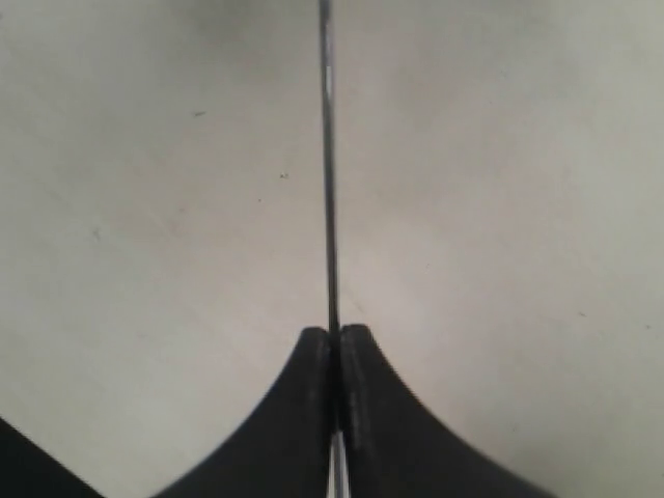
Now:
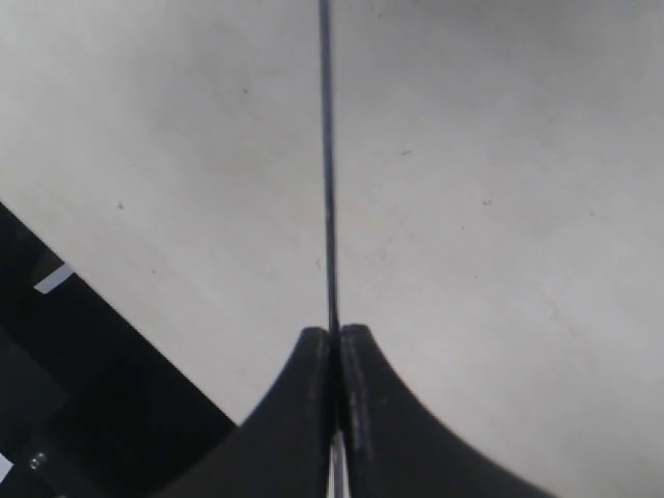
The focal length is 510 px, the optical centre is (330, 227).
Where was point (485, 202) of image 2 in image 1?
[282, 176]
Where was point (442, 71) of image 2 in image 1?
[240, 27]
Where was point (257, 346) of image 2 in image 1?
[21, 326]
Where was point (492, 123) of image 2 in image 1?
[291, 93]
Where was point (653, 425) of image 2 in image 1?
[424, 392]
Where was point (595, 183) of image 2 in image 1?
[385, 163]
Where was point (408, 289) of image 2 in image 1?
[200, 265]
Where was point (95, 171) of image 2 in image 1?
out of view
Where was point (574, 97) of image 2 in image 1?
[370, 74]
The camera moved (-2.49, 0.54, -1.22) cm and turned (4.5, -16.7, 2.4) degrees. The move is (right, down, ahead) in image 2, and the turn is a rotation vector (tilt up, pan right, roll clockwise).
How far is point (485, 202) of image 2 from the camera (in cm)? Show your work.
In image 1: (282, 176)
Lens distortion: small
Corrected for the turn = (282, 176) rotated by (-4.5, 16.7, -2.4) degrees = (431, 215)
Parallax in x = 431 - 485 = -54 px
Pixels from centre = 431 - 330 = 101 px
Depth = (focal length * move right - pixels from centre * move ahead) / parallax = (510 * (-2.49) - 101 * (-1.22)) / (-54) = (-1269.9 - (-123.22)) / (-54) = -1146.68 / (-54) = 21.2 cm
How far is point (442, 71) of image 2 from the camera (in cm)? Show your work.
In image 1: (240, 27)
Lens distortion: small
Corrected for the turn = (240, 27) rotated by (-4.5, 16.7, -2.4) degrees = (383, 75)
Parallax in x = 383 - 442 = -59 px
Pixels from centre = 383 - 330 = 53 px
Depth = (focal length * move right - pixels from centre * move ahead) / parallax = (510 * (-2.49) - 53 * (-1.22)) / (-59) = (-1269.9 - (-64.66)) / (-59) = -1205.24 / (-59) = 20.4 cm
